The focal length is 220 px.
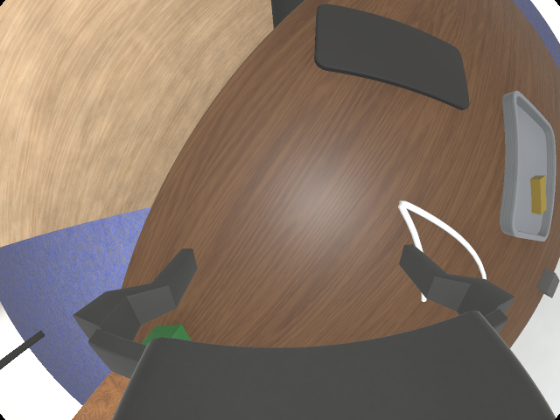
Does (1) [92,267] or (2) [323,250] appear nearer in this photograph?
(2) [323,250]

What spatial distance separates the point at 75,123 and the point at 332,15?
1.189 feet

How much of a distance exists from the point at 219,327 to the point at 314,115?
18.5 cm

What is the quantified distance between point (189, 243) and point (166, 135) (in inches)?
17.48

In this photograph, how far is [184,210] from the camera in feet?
0.49

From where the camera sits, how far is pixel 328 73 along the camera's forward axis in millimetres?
132

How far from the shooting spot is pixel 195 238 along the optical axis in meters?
0.15

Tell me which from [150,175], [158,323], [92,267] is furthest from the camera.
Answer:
[92,267]

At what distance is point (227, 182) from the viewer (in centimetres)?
14.5

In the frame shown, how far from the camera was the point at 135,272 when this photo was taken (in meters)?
0.16

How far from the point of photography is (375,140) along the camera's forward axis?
0.14m

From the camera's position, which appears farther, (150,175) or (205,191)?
(150,175)

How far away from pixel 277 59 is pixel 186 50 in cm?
34.1

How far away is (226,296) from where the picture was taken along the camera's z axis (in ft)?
0.52

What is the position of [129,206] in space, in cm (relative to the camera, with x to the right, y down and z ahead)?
(-41.2, -0.8, 48.8)

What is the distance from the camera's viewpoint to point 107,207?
1.294 ft

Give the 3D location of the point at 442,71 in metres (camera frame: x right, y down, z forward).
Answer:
(0.138, -0.118, 0.119)
